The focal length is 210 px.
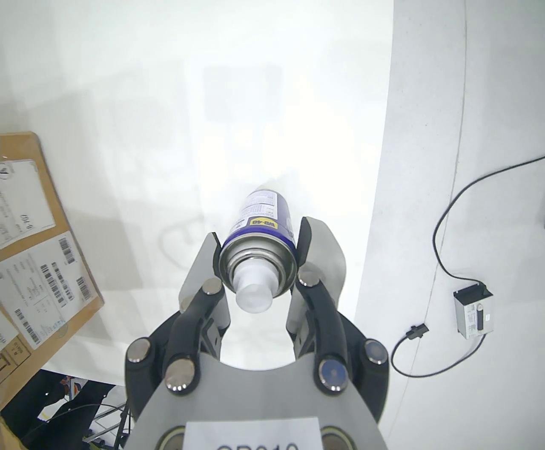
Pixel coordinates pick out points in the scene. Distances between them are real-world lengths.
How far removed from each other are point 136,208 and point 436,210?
91.9cm

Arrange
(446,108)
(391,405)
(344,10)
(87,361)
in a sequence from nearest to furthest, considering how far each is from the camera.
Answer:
(344,10)
(87,361)
(446,108)
(391,405)

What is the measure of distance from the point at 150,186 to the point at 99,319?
0.249 m

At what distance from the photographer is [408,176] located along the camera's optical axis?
0.691 metres

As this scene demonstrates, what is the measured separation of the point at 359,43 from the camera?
148mm

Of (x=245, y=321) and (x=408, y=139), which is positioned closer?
(x=245, y=321)

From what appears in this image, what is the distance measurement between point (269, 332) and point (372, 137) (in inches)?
10.30

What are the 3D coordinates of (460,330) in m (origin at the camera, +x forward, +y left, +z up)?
(0.874, -0.916, -0.474)

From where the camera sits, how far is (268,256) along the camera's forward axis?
0.094 meters

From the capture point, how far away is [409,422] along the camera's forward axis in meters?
1.195

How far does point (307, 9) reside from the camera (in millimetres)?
142

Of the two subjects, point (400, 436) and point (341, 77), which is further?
point (400, 436)

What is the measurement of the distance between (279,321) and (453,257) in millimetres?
893

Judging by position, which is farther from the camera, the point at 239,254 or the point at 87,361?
the point at 87,361

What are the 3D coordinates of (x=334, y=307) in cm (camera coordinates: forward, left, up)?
(7.8, -2.8, -3.1)

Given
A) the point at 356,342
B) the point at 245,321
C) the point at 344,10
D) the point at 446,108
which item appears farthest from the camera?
the point at 446,108

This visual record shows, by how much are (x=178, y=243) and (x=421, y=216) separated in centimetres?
85.0

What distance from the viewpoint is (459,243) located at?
747 millimetres

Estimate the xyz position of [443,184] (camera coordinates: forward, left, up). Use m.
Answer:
(0.682, -0.645, 0.145)

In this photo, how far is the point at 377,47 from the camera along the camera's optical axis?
14.7cm

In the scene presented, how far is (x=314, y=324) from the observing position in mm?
74

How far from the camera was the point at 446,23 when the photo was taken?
1.691 feet

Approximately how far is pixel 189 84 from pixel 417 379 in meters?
1.574
